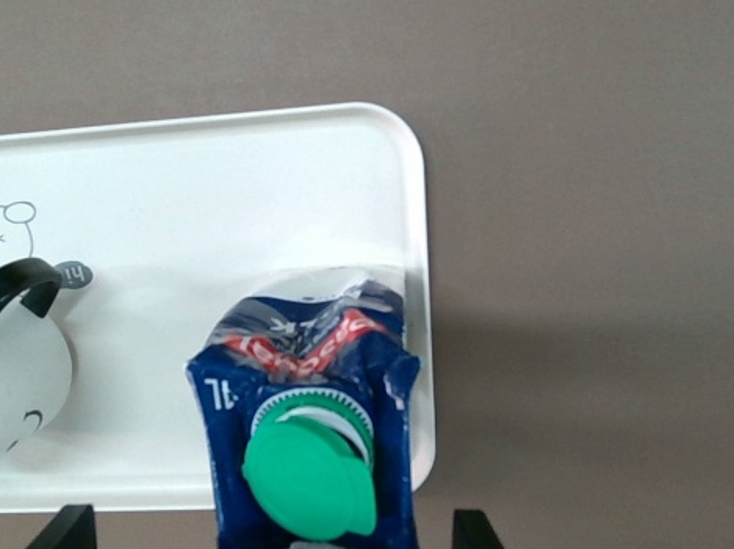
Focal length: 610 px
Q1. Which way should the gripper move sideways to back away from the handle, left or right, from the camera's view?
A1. Right.

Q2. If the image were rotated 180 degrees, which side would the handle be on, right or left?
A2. Right.

